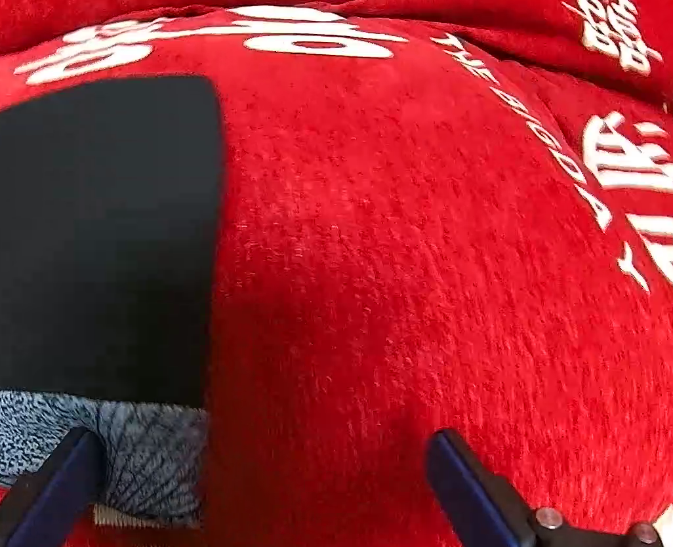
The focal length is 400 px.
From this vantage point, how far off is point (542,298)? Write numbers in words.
Eighteen centimetres

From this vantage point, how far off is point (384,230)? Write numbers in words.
Eighteen centimetres

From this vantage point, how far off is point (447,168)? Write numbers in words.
Twenty-two centimetres

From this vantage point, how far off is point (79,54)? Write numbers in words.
Twenty-nine centimetres

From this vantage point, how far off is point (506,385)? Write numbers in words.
Fifteen centimetres

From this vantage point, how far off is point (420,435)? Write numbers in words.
Fourteen centimetres

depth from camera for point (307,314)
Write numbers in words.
Fifteen centimetres

